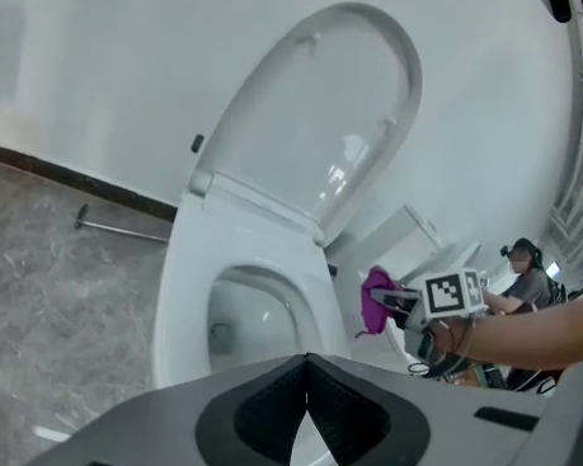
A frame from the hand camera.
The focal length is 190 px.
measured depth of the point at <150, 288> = 24.2 inches
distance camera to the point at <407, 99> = 15.8 inches
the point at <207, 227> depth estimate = 13.8 inches
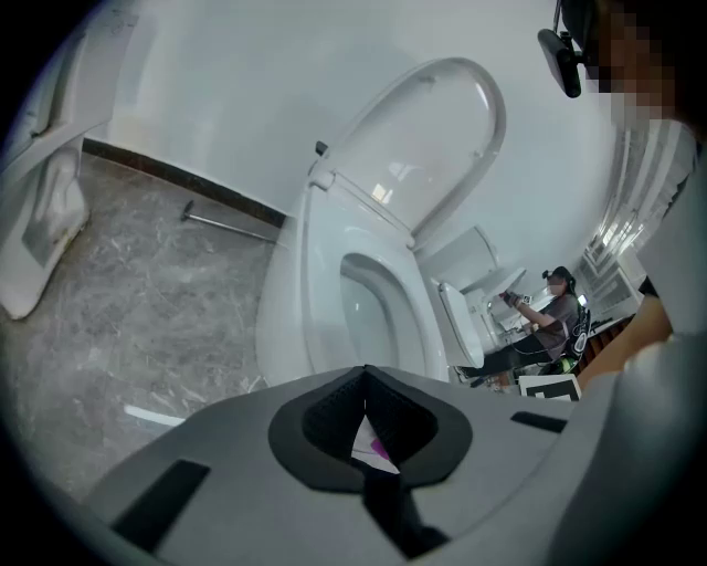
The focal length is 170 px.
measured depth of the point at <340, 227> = 13.1 inches
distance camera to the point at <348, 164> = 14.1 inches
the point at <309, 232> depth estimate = 10.3 inches
